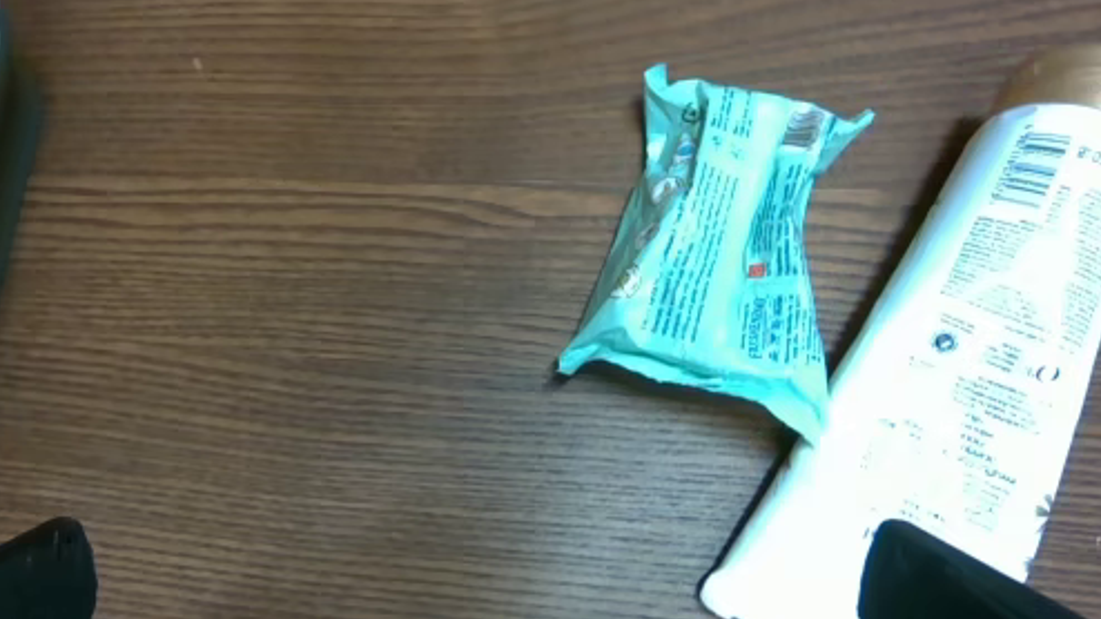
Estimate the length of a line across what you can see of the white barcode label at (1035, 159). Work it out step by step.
Real span ≈ 2.4 cm
Edges: (1014, 203), (1049, 134)
Apparent span = sqrt((1049 - 1014)^2 + (203 - 134)^2) = 77 px
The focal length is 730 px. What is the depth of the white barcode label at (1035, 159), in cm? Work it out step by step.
Distance from the camera = focal length * real span / apparent span = 730 * 2.4 / 77 = 22.8 cm
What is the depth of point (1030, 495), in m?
0.20
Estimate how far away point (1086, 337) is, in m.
0.20
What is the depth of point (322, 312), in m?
0.26
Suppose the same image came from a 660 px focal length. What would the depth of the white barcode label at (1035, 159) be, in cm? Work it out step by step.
Distance from the camera = focal length * real span / apparent span = 660 * 2.4 / 77 = 20.6 cm
